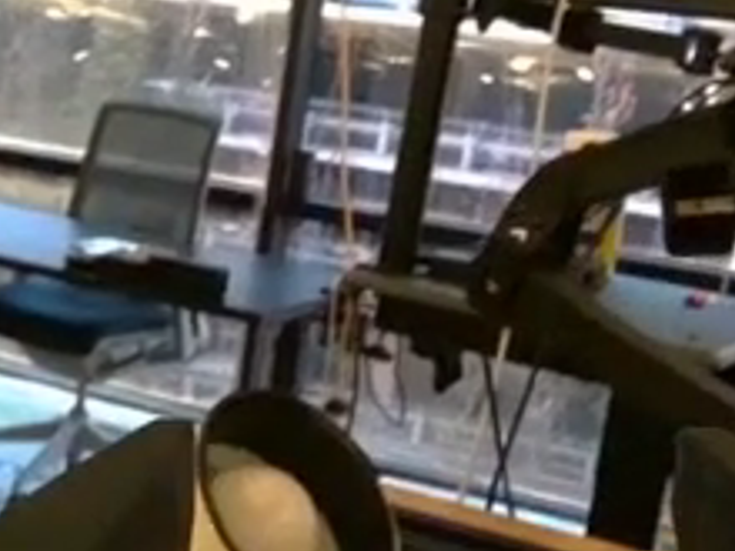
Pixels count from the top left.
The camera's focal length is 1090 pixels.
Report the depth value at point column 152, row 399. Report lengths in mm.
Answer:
Approx. 3710 mm.
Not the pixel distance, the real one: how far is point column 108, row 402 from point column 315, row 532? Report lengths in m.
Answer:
Approx. 3.25 m.
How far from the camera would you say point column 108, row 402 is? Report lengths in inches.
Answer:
Approx. 142 in.
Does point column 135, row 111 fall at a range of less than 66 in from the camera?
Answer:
Nope.
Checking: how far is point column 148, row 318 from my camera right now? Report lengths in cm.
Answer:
Approx. 288 cm.
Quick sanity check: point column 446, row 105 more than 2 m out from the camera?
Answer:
Nope.
